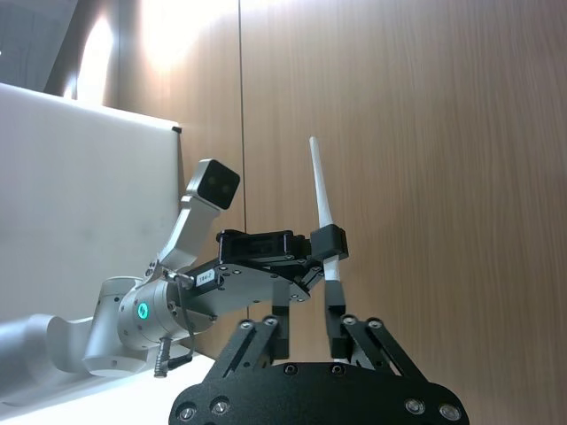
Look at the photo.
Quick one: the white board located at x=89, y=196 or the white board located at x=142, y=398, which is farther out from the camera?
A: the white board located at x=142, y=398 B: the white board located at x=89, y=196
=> B
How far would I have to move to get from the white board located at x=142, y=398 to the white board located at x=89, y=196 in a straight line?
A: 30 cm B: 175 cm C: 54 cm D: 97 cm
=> C
